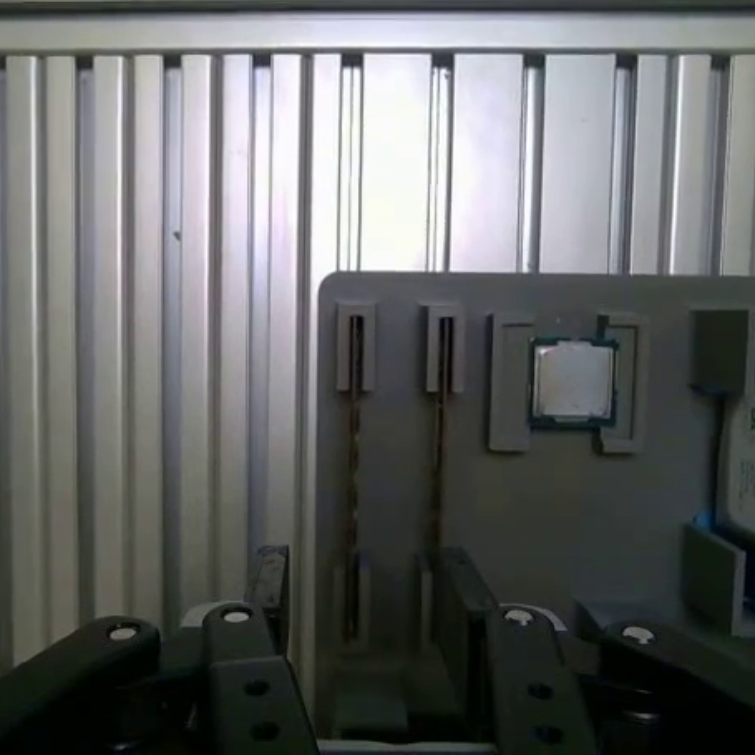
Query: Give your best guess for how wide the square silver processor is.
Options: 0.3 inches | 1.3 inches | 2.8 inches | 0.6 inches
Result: 1.3 inches
